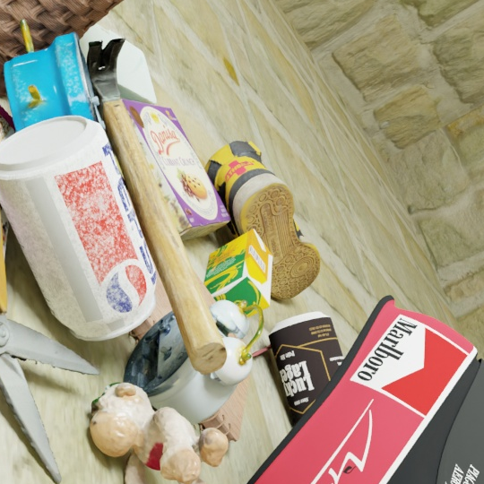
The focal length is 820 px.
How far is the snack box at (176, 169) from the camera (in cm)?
85.9
